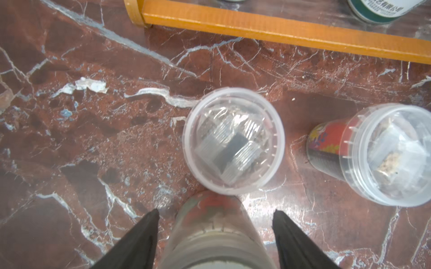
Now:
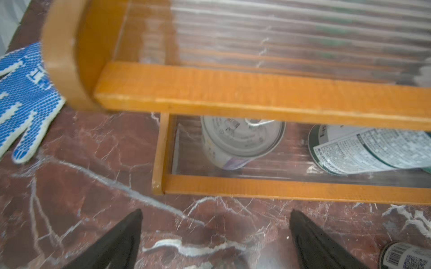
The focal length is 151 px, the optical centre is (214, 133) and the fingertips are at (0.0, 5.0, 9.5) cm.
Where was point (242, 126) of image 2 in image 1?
out of view
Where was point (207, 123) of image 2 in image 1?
out of view
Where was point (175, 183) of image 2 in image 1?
[157, 6]
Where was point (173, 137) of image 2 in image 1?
out of view
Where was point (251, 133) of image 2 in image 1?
out of view
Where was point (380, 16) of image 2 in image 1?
out of view
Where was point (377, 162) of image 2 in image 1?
out of view
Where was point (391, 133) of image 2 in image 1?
out of view
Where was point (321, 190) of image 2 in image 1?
[350, 36]
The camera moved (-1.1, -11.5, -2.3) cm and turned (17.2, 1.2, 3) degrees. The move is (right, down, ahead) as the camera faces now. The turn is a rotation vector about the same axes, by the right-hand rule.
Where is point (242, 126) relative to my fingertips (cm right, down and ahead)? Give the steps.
In image 1: out of view, so can't triangulate
Depth ≈ 13.0 cm
Right of the camera = (x - centre x) · depth / focal length = (242 - 214) · 13.0 / 151 = 2.4 cm
Down from the camera = (y - centre y) · depth / focal length = (126 - 133) · 13.0 / 151 = -0.6 cm
From the fingertips = (right, down, depth) - fingertips = (2.4, -0.6, 13.0) - (0.0, 5.0, 9.5) = (2.4, -5.6, 3.5) cm
If I closed now, would that point be between the fingertips? no
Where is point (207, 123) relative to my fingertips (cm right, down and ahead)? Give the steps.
In image 1: out of view, so can't triangulate
Depth ≈ 12.7 cm
Right of the camera = (x - centre x) · depth / focal length = (207 - 214) · 12.7 / 151 = -0.6 cm
Down from the camera = (y - centre y) · depth / focal length = (123 - 133) · 12.7 / 151 = -0.8 cm
From the fingertips = (right, down, depth) - fingertips = (-0.6, -0.8, 12.7) - (0.0, 5.0, 9.5) = (-0.6, -5.8, 3.2) cm
If I closed now, would that point be between the fingertips? no
